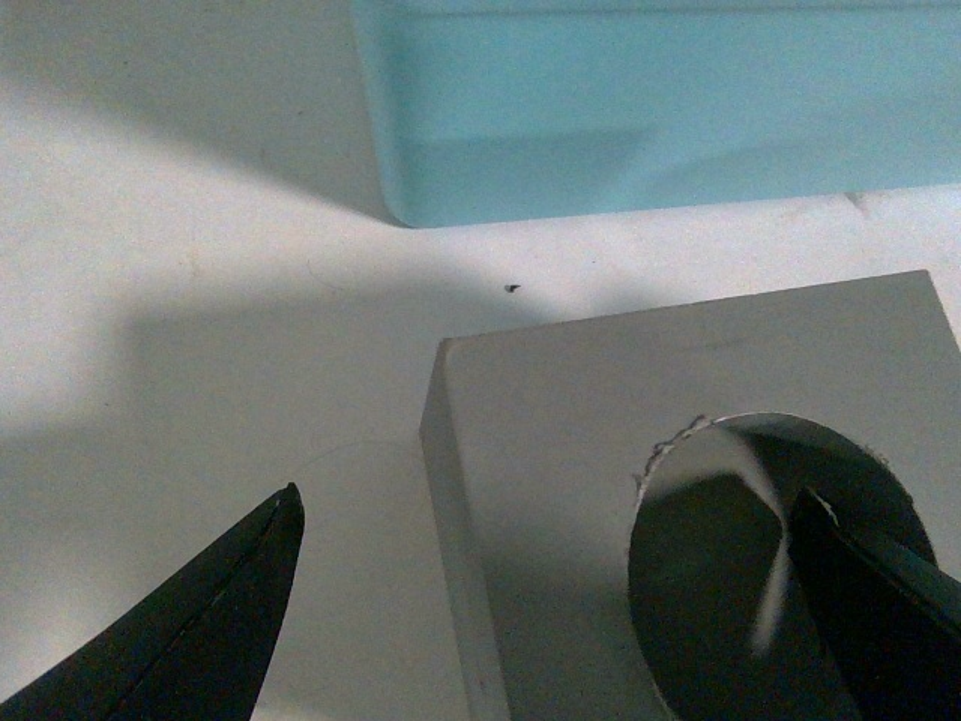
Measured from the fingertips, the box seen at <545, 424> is 2.0 centimetres away.
